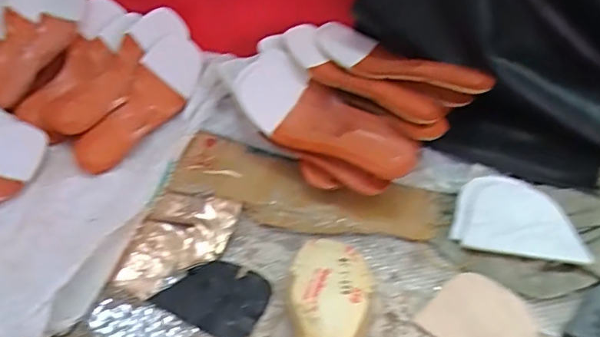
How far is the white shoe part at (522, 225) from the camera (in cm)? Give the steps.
Endpoints: (448, 236), (593, 256)
True span ≈ 15.9 cm
Span in the image = √((593 - 448)² + (256 - 236)²) = 146 px
Focal length ≈ 490 px
Distance from the camera = focal length · true span / span in the image = 490 · 15.9 / 146 = 53.4 cm
